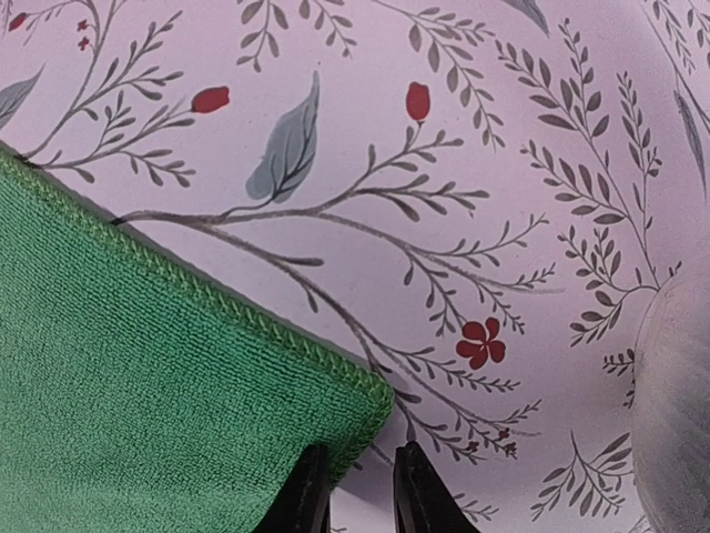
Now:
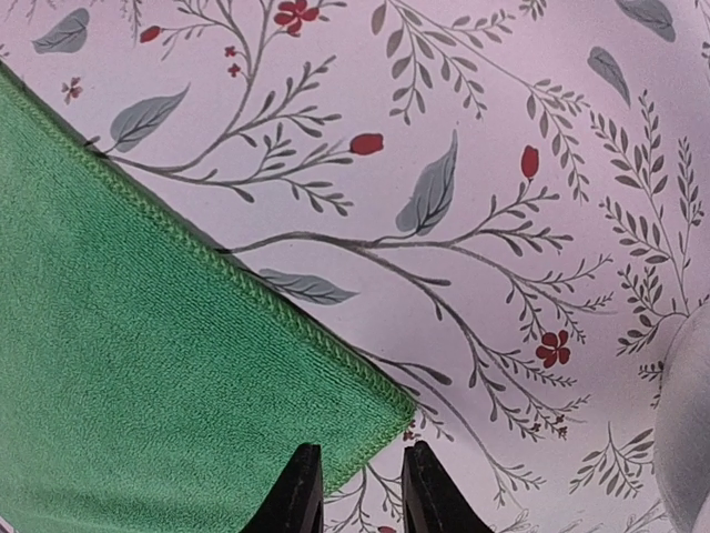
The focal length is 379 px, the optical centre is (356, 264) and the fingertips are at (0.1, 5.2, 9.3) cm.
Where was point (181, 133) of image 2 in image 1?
[33, 117]
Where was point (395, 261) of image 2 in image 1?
[249, 238]
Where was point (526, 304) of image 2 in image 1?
[433, 286]
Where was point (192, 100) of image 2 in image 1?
[45, 81]
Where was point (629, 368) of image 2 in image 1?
[590, 361]
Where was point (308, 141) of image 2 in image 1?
[148, 106]
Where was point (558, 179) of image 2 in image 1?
[459, 120]
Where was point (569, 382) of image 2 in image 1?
[510, 386]
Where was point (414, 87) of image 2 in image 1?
[266, 30]
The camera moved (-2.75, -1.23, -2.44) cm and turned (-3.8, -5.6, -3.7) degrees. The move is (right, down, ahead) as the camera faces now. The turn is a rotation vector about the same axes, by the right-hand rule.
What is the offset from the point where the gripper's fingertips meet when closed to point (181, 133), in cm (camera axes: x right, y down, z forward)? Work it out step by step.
In image 1: (33, 117)
Lens distortion: too large to triangulate
Estimated depth ≈ 10.5 cm
Right of the camera ≈ -5.5 cm
Down from the camera ≈ -4.1 cm
From the fingertips = (right, down, depth) − fingertips = (-5.5, -4.1, 10.5) − (0.1, 5.2, 9.3) = (-5.6, -9.3, 1.2) cm
Between the fingers? no
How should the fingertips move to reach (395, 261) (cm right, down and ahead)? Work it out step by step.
In image 1: (249, 238)
Lens distortion: small
Without the rotation = (249, 238) rotated by (3.8, 5.6, 3.7) degrees = (290, 208)
Shift in x = 290 − 395 = -105 px
Pixels from centre = 290 − 356 = -66 px
Depth = (focal length × move right − pixels from centre × move ahead) ÷ shift = (379 × (-2.75) − (-66) × (-2.44)) ÷ (-105) = (-1042.25 − 161.04) ÷ (-105) = -1203.29 ÷ (-105) = 11.5 cm
Right of the camera = (x − centre x) × depth ÷ focal length = (395 − 356) × 11.5 ÷ 379 = 1.2 cm
Down from the camera = (y − centre y) × depth ÷ focal length = (261 − 264) × 11.5 ÷ 379 = -0.1 cm
From the fingertips = (right, down, depth) − fingertips = (1.2, -0.1, 11.5) − (0.1, 5.2, 9.3) = (1.1, -5.3, 2.2) cm
Between the fingers? no
